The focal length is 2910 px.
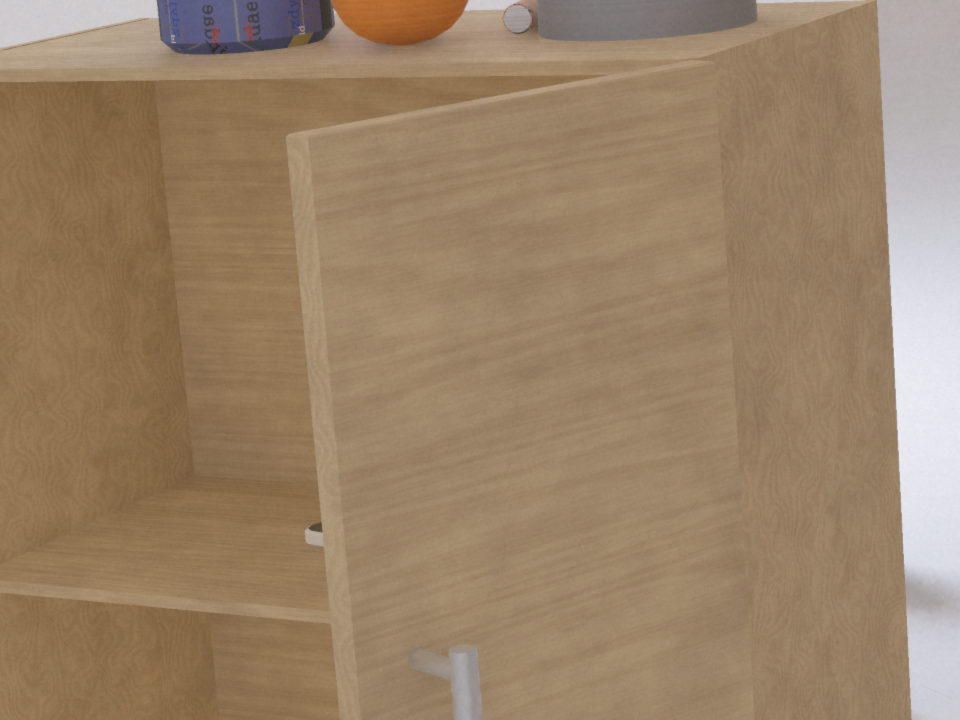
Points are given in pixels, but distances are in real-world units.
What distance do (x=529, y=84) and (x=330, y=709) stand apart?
0.39m

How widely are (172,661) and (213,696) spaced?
48mm

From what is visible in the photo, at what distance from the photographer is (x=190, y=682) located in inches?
64.91

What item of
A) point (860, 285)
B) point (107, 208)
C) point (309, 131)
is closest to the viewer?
point (309, 131)

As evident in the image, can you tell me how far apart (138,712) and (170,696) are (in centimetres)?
3.1

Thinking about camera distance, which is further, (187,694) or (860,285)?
(187,694)

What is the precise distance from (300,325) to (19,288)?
165mm

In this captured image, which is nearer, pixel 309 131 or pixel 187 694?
pixel 309 131

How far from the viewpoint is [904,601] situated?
144.7 centimetres

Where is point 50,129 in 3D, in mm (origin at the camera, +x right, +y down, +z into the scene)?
(-224, -120, 1518)

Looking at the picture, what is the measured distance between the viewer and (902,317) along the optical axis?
124.66 inches

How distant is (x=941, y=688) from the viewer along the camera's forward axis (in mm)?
1986

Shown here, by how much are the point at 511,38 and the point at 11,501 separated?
0.37m

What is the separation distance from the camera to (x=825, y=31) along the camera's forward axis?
133.0cm

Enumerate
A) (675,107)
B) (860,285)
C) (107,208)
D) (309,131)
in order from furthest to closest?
(107,208) → (860,285) → (675,107) → (309,131)

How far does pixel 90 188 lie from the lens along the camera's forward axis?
5.084 feet

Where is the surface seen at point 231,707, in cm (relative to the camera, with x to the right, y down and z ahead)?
(-14.3, 20.0, 167.0)

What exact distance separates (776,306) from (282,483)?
0.41 metres

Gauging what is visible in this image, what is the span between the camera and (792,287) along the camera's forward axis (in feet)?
4.29

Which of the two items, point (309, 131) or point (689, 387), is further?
point (689, 387)

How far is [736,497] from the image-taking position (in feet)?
4.07

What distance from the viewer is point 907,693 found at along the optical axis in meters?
1.46

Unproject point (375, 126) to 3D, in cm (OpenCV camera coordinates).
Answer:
(-3.9, -8.8, 109.4)
